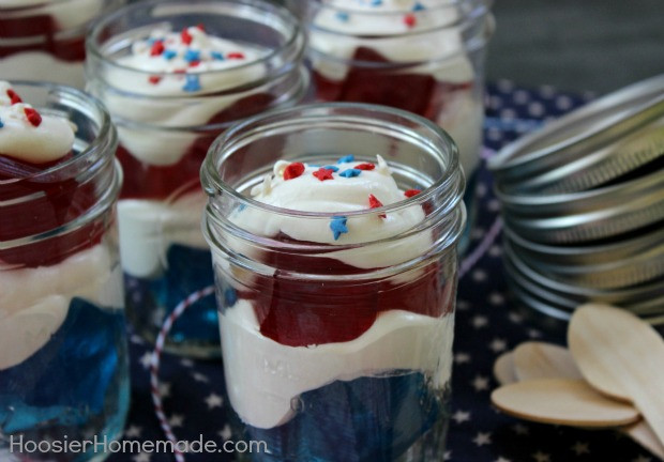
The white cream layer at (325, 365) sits 40 centimeters from the camera.
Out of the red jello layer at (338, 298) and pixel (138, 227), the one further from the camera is pixel (138, 227).
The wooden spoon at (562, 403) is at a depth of 46 centimeters.
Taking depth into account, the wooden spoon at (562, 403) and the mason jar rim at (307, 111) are 12 centimeters apart.
